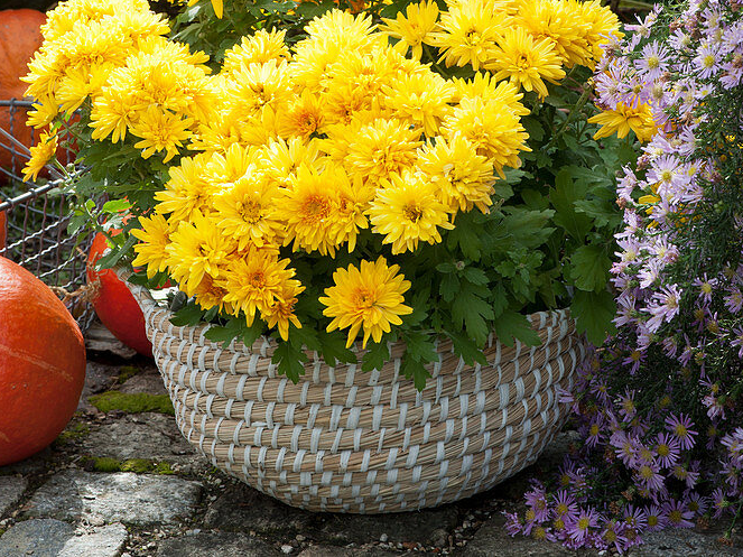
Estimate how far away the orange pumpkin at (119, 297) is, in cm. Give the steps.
Edge pixels: (94, 238), (151, 355)
Actual span ≈ 9.1 cm
Span in the image = √((151 - 94)² + (355 - 238)²) = 130 px
Focal length ≈ 3240 px
Distance from the camera = focal length · actual span / span in the image = 3240 · 9.1 / 130 = 226.8 cm
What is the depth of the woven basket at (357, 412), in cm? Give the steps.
Edge pixels: (147, 335), (583, 355)
Actual span ≈ 26.3 cm
Span in the image = √((583 - 147)² + (355 - 335)²) = 436 px
Distance from the camera = focal length · actual span / span in the image = 3240 · 26.3 / 436 = 195.4 cm
